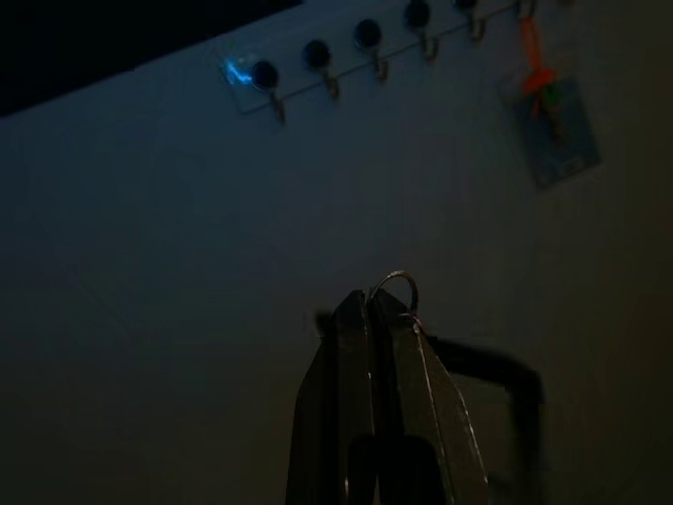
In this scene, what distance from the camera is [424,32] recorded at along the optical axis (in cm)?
33.6

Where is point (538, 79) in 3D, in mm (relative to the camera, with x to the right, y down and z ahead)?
(173, -153, 359)

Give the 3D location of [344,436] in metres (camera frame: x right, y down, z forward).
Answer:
(0.001, 0.030, 0.071)

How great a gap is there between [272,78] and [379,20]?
96mm

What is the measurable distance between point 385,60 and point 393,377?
0.311m

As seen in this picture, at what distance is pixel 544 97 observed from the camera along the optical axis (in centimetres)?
36.3

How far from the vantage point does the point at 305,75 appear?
0.321 metres

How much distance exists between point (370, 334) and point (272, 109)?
0.880 ft

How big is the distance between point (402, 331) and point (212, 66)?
0.288m

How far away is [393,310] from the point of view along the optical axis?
0.307 feet

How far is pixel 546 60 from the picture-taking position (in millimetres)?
357

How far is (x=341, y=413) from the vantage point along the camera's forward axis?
7.4cm

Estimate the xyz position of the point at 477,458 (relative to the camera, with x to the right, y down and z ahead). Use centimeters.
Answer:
(2.3, 3.2, 6.8)

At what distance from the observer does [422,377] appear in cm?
7.7

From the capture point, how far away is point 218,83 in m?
0.310

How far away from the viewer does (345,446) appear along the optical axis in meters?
0.070
